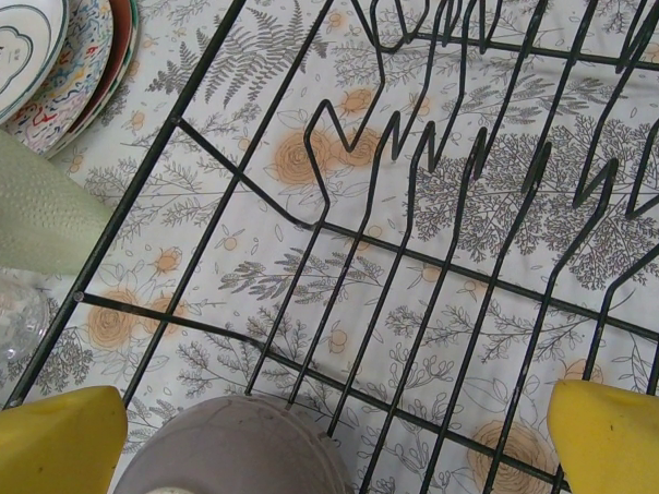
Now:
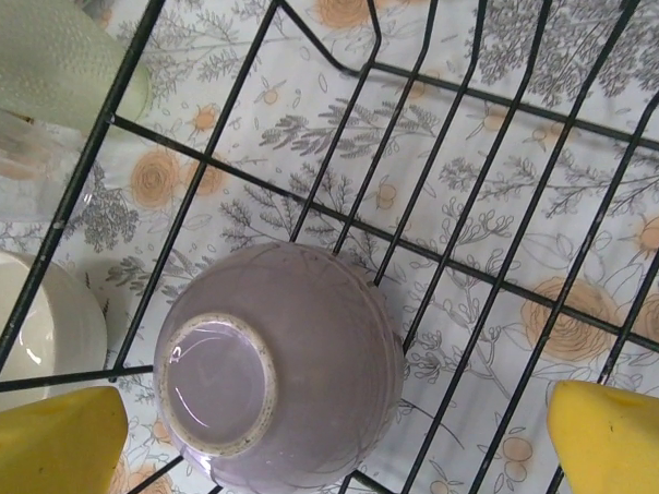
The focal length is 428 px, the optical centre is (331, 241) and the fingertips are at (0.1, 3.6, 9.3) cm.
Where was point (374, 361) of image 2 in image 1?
out of view
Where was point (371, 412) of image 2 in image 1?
out of view
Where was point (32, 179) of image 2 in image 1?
out of view
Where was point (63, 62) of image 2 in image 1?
[34, 219]
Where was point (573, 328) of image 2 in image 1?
[515, 473]
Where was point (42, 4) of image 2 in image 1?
[21, 172]
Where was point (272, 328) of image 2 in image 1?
out of view
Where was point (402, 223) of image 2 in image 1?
[353, 371]
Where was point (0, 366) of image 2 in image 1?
out of view
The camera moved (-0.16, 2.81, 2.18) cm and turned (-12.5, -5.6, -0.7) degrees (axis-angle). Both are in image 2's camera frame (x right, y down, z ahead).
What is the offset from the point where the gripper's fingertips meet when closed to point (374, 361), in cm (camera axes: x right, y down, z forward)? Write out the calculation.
Match in image 1: out of view, so can't triangulate
Depth ≈ 16.8 cm
Right of the camera = (x − centre x) × depth / focal length = (374 − 331) × 16.8 / 428 = 1.7 cm
Down from the camera = (y − centre y) × depth / focal length = (361 − 241) × 16.8 / 428 = 4.7 cm
From the fingertips = (right, down, depth) − fingertips = (1.7, 4.7, 16.8) − (0.1, 3.6, 9.3) = (1.6, 1.1, 7.5) cm
Between the fingers? no
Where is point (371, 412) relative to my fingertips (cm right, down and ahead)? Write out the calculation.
Match in image 1: out of view, so can't triangulate
Depth ≈ 16.4 cm
Right of the camera = (x − centre x) × depth / focal length = (371 − 331) × 16.4 / 428 = 1.5 cm
Down from the camera = (y − centre y) × depth / focal length = (412 − 241) × 16.4 / 428 = 6.6 cm
From the fingertips = (right, down, depth) − fingertips = (1.5, 6.6, 16.4) − (0.1, 3.6, 9.3) = (1.4, 3.0, 7.1) cm
Between the fingers? no
